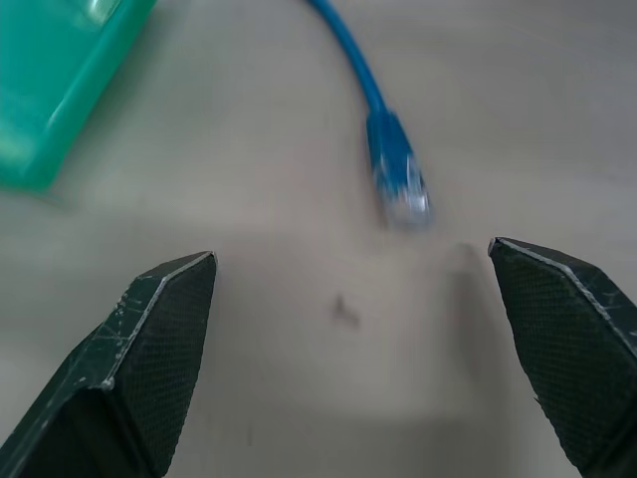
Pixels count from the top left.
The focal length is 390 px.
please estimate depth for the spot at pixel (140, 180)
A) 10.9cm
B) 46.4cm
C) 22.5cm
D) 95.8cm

A)

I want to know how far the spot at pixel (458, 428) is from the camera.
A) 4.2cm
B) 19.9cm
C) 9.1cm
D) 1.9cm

C)

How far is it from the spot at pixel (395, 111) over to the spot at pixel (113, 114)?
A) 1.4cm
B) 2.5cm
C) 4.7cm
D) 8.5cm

D)

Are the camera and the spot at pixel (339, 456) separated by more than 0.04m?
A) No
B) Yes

B)

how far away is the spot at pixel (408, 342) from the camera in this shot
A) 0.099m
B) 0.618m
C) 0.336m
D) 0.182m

A)

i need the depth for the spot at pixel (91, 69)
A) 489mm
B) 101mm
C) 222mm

B)

